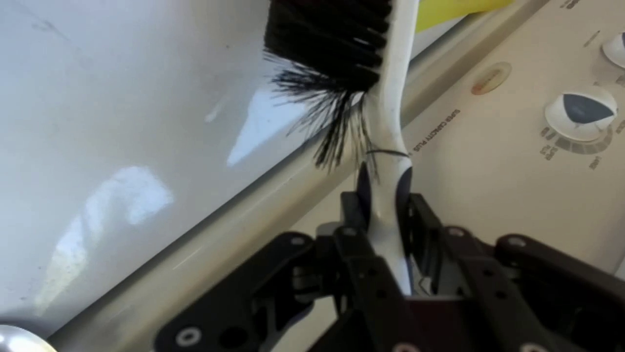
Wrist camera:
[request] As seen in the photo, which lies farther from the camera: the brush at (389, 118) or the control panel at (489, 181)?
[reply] The control panel
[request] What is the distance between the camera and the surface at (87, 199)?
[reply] 17.0cm
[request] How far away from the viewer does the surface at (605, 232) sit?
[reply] 21.4cm
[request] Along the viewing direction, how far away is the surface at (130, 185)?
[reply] 17.9cm
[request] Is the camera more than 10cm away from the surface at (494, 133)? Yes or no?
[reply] Yes
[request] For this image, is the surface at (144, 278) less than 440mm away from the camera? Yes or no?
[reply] Yes
